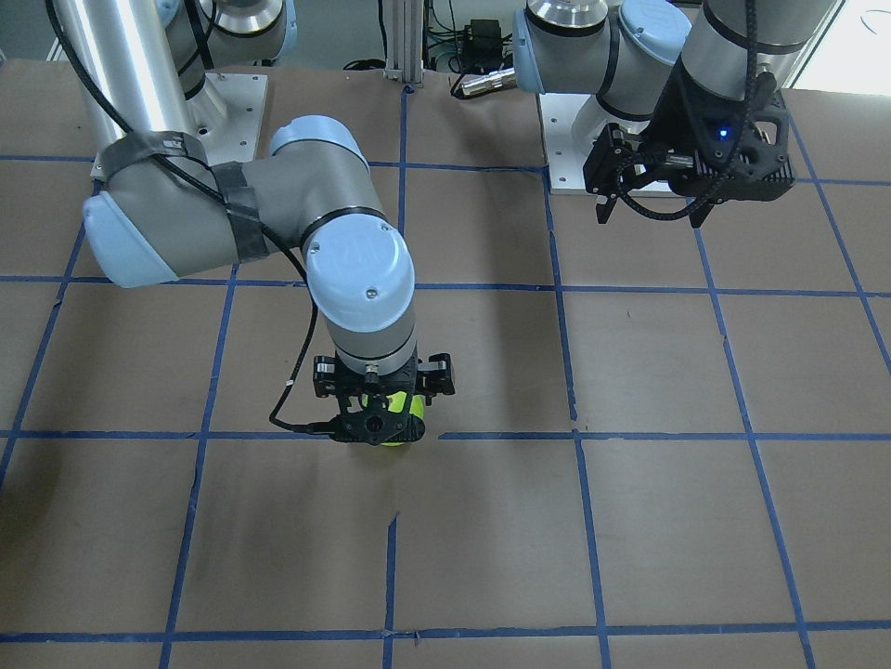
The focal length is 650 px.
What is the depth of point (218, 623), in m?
0.732
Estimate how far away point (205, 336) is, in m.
0.912
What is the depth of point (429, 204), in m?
1.048
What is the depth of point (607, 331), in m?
0.946
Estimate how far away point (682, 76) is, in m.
0.470
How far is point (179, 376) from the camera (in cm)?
88.0
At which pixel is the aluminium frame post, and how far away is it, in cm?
(406, 18), 108.7 cm
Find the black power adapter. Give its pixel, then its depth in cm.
(485, 33), 221.8 cm
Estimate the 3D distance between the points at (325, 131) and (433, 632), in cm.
55.1
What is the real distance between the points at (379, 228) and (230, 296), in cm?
54.7
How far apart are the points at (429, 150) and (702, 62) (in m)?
0.702
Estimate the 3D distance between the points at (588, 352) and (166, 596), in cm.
62.3
